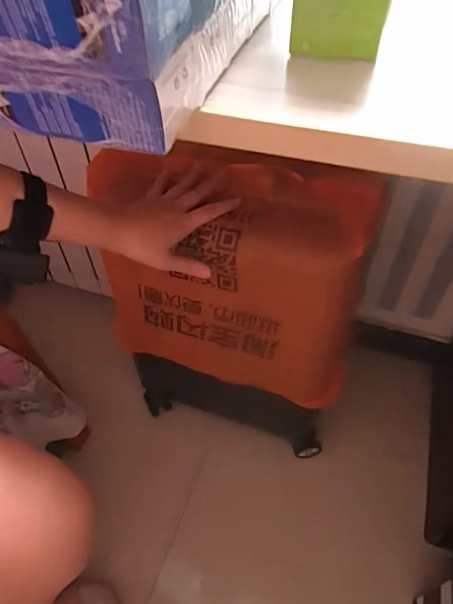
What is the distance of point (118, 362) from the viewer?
3.594ft

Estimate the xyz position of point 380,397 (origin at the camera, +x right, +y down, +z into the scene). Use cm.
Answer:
(38.7, 23.9, 108.7)

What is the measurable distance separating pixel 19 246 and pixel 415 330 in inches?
34.20

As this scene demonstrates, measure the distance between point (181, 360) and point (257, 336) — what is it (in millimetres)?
188

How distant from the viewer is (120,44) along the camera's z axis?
168 mm

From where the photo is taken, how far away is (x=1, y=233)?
1.378ft

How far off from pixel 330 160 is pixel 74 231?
1.011ft

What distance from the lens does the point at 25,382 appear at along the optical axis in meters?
0.666

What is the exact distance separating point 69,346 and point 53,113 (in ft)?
3.272

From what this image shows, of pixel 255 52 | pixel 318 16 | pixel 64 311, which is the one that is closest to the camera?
pixel 318 16

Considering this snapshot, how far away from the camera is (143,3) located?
0.158 metres

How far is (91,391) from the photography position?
3.599ft

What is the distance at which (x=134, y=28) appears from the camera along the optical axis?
0.162m

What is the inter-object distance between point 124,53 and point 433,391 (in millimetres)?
1042

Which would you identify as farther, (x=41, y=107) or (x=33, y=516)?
(x=33, y=516)

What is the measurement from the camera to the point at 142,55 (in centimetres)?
17.0

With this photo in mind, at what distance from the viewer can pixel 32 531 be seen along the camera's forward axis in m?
0.378

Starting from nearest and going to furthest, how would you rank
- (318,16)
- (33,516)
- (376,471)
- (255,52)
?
(318,16) → (255,52) → (33,516) → (376,471)

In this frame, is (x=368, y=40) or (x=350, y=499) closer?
(x=368, y=40)

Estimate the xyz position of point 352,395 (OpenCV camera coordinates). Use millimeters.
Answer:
(328, 243, 1124)

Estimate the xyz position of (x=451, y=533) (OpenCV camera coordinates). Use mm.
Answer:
(395, 406, 762)

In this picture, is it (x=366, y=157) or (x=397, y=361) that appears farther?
(x=397, y=361)

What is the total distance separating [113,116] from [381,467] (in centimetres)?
106.1
